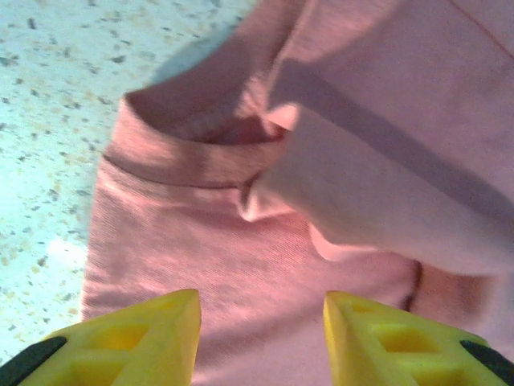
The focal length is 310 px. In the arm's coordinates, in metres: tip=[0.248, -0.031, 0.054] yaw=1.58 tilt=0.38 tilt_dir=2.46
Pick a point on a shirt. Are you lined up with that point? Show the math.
Shirt: pixel (185, 257)
Where the gripper would land: (236, 254)
Offset right in the picture ≈ -0.021 m
Offset up in the picture ≈ 0.000 m
Picture right, in the arm's axes = (cos(yaw), sin(yaw)) = (cos(1.58), sin(1.58)) = (-0.009, 1.000)
Picture up, in the arm's axes = (-sin(yaw), cos(yaw)) = (-1.000, -0.009)
Move = offset right · picture right + offset up · picture up = -0.021 · (-0.009, 1.000) + 0.000 · (-1.000, -0.009) = (0.000, -0.021) m
Target = tip + move = (0.248, -0.031) + (0.000, -0.021) = (0.248, -0.052) m
Length of the move = √(0.000² + (-0.021)²) = 0.021 m
Lined up (within 0.02 m)? 0.021 ≥ 0.02, so no
